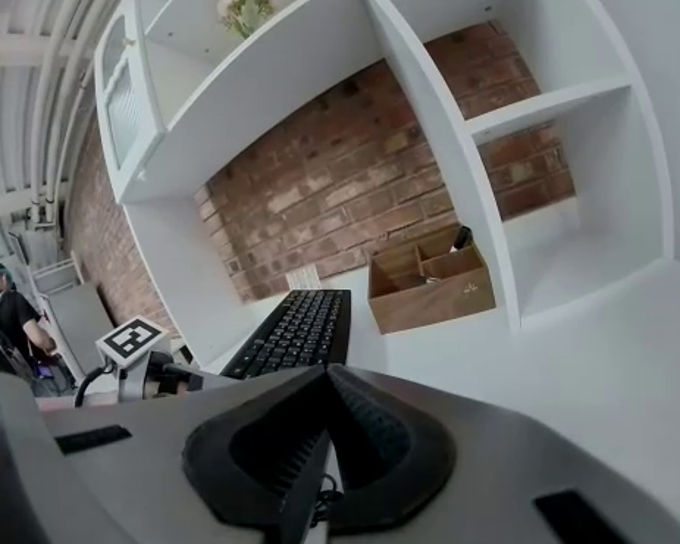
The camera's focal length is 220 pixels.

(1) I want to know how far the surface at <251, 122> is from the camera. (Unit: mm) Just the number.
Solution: 427
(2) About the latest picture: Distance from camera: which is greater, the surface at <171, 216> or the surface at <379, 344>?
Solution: surface at <171, 216>
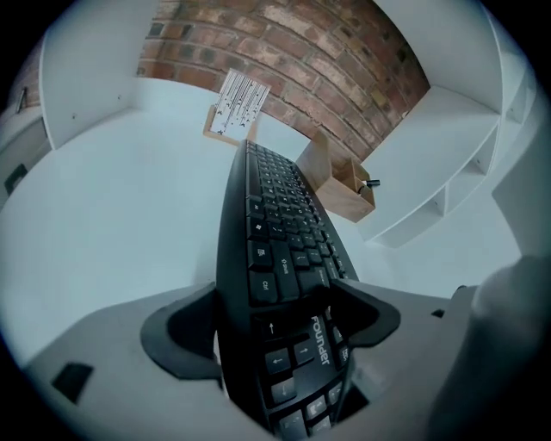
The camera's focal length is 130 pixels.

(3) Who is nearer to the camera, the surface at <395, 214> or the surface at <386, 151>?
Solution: surface at <395, 214>
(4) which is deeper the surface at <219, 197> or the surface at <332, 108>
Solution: surface at <332, 108>
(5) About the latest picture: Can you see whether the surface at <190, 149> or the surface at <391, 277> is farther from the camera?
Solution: surface at <391, 277>
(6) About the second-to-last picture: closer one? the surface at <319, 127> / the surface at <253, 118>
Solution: surface at <253, 118>
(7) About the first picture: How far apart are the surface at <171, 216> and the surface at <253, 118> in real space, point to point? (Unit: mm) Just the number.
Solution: 393
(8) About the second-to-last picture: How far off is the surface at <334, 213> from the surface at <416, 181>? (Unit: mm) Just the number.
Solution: 230
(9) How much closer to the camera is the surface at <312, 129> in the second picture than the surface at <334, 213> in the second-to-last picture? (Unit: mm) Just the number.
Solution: 235
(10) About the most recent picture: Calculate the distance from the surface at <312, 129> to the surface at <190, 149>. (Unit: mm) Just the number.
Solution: 353
